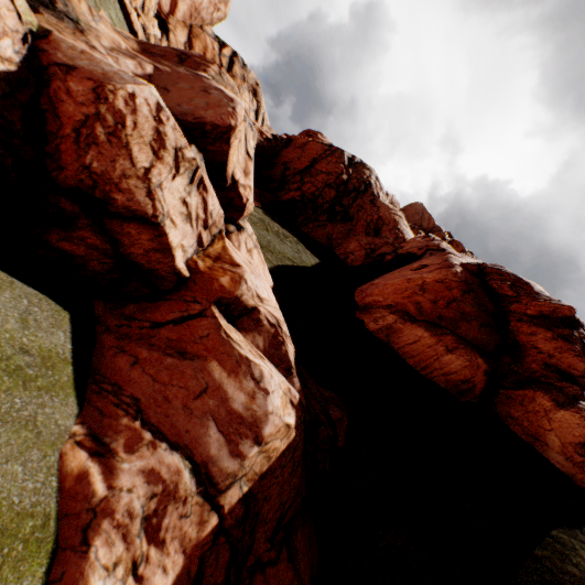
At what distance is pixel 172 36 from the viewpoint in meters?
46.2

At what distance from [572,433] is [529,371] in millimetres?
3324

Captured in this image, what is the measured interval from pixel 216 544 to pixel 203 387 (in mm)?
3227

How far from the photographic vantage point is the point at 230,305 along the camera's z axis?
1116 centimetres

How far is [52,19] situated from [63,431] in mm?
11657

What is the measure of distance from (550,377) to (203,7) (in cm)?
6056

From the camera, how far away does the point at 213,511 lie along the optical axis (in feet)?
25.7

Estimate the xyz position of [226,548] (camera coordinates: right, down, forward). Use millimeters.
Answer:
(-1396, 5470, 8059)

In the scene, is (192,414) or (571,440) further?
(571,440)

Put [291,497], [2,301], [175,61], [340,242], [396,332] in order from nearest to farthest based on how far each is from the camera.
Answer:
1. [2,301]
2. [291,497]
3. [175,61]
4. [396,332]
5. [340,242]

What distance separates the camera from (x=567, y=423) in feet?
50.3

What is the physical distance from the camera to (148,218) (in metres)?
9.39

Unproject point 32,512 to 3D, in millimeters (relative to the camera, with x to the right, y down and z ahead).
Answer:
(-4165, 3515, 6122)

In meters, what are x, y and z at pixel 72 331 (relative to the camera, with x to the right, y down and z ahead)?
(-5.24, 0.88, 8.75)

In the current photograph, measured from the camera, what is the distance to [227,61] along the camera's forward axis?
176ft

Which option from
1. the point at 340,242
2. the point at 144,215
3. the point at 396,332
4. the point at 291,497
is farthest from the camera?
the point at 340,242

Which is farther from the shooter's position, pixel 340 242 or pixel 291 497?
pixel 340 242

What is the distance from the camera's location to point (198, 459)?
26.2 ft

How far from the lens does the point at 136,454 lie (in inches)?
294

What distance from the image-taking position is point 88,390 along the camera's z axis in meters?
8.24

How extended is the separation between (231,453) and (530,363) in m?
16.6

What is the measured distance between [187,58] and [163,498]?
1656 cm

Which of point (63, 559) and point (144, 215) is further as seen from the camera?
point (144, 215)
